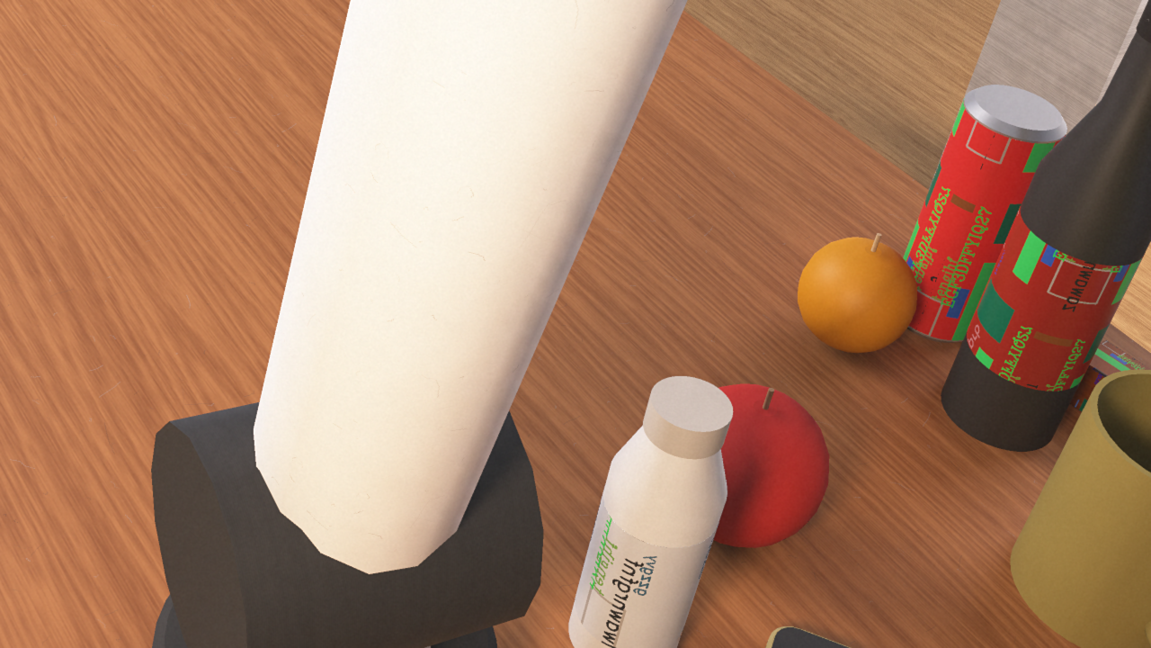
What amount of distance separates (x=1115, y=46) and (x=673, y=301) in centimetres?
175.1

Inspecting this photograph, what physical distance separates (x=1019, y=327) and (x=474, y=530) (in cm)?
34.4

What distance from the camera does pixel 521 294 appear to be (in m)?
0.36

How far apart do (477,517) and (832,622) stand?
0.721ft

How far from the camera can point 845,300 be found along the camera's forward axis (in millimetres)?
748

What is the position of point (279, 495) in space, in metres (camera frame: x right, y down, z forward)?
(-0.087, 0.050, 0.437)

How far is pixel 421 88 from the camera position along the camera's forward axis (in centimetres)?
31.4

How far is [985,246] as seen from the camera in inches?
30.05

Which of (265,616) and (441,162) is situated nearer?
(441,162)

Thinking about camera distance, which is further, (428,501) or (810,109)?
(810,109)

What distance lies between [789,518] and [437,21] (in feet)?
1.21

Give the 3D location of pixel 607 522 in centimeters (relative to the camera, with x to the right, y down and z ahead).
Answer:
(1.2, 7.3, 54.8)

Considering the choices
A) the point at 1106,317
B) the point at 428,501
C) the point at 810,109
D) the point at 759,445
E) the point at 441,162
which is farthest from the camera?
the point at 810,109

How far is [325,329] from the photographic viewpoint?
0.38 metres

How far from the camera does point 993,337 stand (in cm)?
71.7

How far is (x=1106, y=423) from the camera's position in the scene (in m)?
0.66

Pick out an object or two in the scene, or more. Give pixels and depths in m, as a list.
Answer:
- bottle (655, 521): 0.531 m

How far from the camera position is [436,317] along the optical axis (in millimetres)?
361
